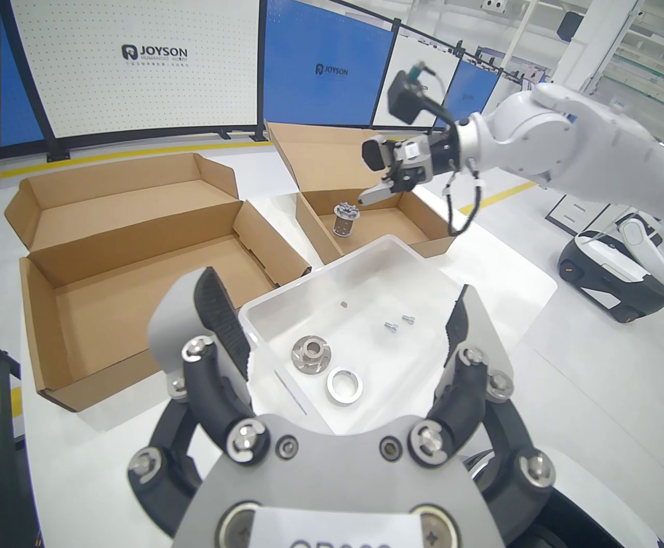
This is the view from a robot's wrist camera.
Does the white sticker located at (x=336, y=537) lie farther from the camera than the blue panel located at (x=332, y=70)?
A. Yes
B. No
B
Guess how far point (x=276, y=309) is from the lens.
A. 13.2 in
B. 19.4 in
A
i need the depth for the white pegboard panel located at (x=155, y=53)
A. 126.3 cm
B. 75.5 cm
A
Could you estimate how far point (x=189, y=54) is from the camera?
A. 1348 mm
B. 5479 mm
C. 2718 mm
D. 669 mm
A
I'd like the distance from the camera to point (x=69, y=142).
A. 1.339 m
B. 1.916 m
A
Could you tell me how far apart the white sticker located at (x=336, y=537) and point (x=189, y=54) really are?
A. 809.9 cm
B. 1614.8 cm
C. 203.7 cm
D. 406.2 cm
C
